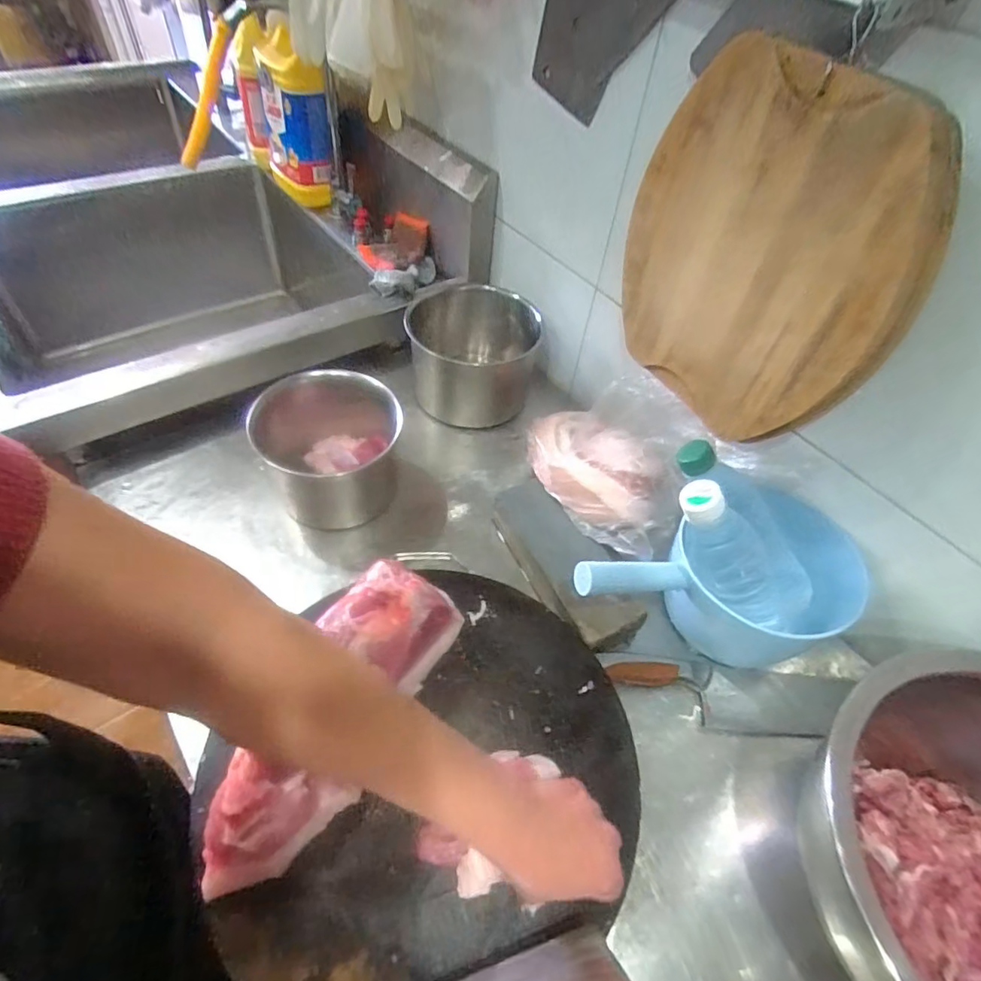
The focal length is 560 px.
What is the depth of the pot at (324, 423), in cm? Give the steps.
Opposite edges: (327, 369), (327, 532)
True size ≈ 19.0 cm
Size in the image = 532 - 369 = 163 px
Distance = focal length × true size / size in the image = 560 × 19.0 / 163 = 65.3 cm
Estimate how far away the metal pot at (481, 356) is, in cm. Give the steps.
Opposite edges: (473, 283), (473, 429)
True size ≈ 19.8 cm
Size in the image = 429 - 283 = 146 px
Distance = focal length × true size / size in the image = 560 × 19.8 / 146 = 75.9 cm
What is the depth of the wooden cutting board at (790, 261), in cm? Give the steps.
Opposite edges: (855, 67), (717, 437)
True size ≈ 31.9 cm
Size in the image = √((855 - 717)² + (437 - 67)²) = 395 px
Distance = focal length × true size / size in the image = 560 × 31.9 / 395 = 45.2 cm
